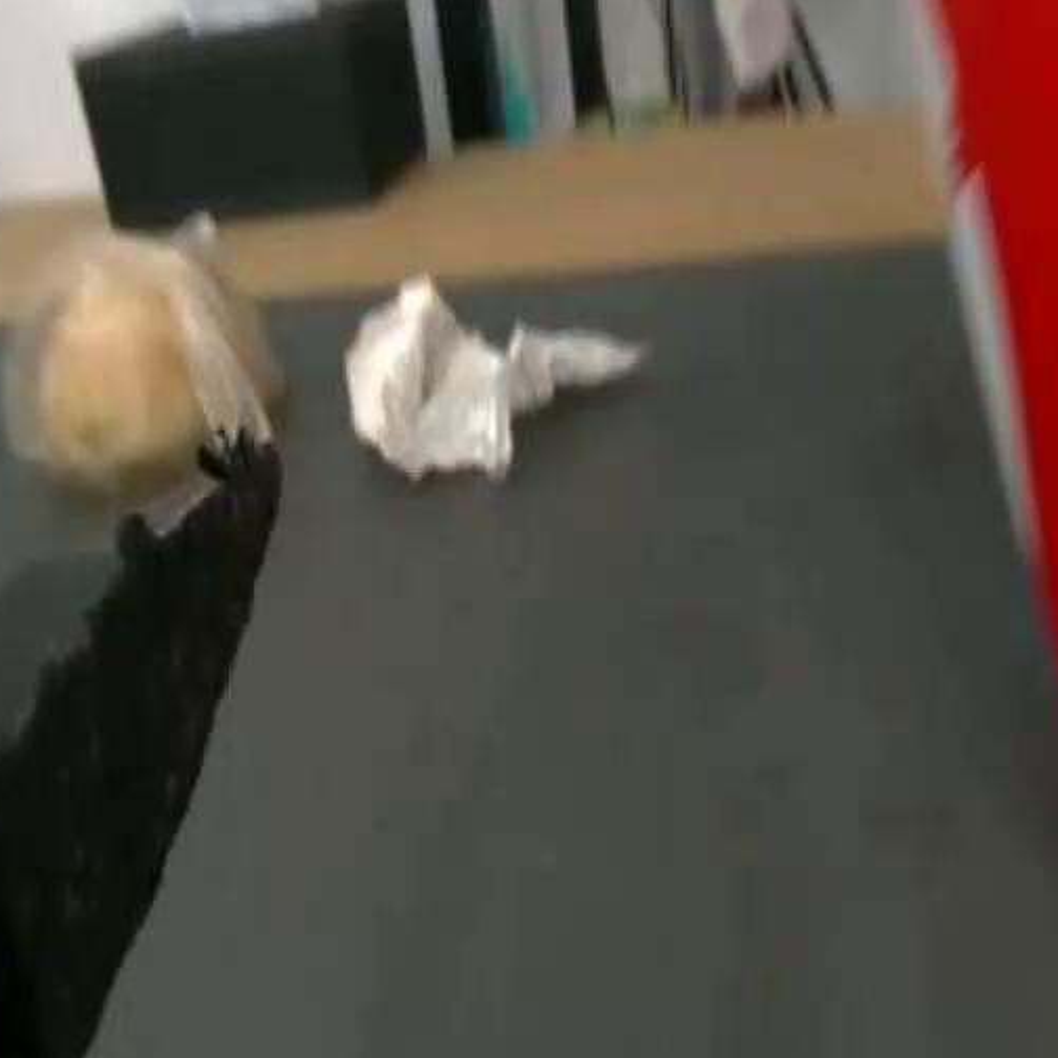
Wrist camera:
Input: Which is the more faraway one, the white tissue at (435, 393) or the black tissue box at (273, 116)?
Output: black tissue box
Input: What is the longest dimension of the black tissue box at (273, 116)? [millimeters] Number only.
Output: 228
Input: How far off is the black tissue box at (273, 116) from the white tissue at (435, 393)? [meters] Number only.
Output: 0.368
